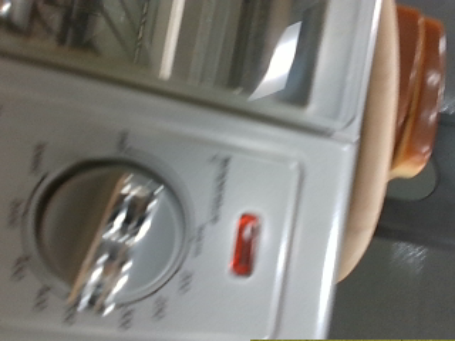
### From this photo, how wide is the shiny round knob near x=104, y=235? Report lengths in mm.
Approximately 39 mm

